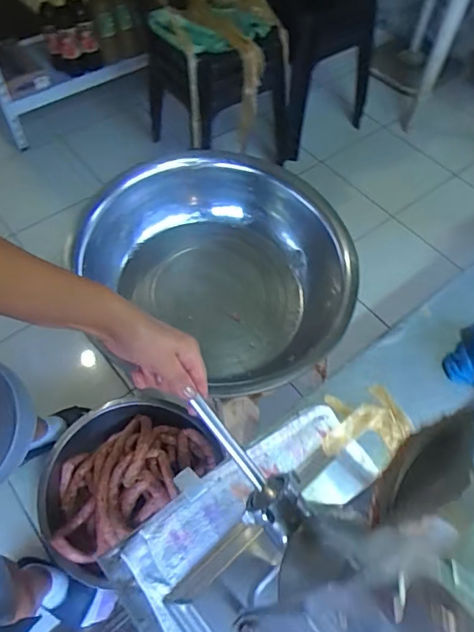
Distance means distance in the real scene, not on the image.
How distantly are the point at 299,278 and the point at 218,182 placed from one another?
0.303 metres

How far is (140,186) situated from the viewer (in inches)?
46.04

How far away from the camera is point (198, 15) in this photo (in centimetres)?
160.5

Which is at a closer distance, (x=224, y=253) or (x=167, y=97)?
(x=224, y=253)

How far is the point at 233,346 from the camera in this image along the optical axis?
1086 millimetres

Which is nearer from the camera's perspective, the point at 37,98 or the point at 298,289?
the point at 298,289

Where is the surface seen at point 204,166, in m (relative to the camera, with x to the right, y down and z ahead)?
(-0.077, -0.358, 1.178)

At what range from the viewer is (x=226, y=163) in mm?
1172

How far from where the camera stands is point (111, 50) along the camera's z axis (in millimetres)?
1926

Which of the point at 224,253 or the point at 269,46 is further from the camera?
the point at 269,46

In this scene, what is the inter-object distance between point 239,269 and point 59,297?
76.7 cm

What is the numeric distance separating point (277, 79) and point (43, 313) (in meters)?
1.472

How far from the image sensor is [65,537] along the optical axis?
113.6cm

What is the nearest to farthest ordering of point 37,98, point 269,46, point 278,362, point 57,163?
1. point 278,362
2. point 269,46
3. point 37,98
4. point 57,163

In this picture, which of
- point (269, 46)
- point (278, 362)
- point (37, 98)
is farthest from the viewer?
point (37, 98)

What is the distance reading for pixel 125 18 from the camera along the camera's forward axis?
192.6 cm

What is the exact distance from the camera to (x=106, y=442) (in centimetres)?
130.0

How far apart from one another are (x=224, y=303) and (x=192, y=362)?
682mm

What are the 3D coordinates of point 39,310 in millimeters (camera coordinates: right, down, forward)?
(-192, -5, 478)

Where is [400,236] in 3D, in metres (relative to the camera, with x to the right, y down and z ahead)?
(0.619, -0.302, 1.861)

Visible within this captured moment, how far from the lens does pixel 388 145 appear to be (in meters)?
2.123

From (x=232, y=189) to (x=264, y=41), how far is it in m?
0.680

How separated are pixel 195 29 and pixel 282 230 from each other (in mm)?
764
